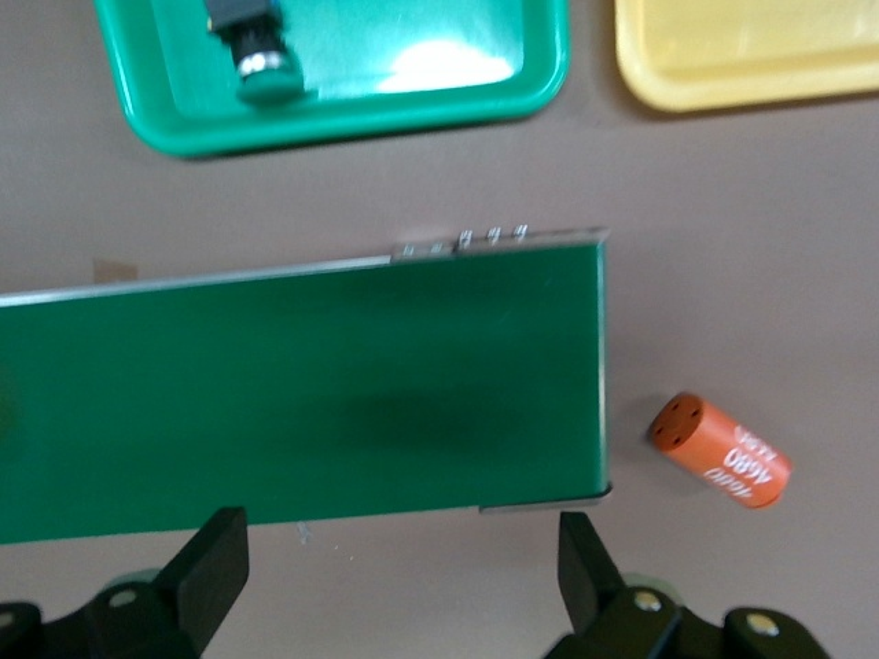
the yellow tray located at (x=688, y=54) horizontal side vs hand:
right
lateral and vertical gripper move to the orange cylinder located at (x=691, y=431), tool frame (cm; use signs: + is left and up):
[-17.0, -2.4]
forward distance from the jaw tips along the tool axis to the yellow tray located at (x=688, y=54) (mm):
168
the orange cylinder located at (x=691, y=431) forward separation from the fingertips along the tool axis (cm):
16.9
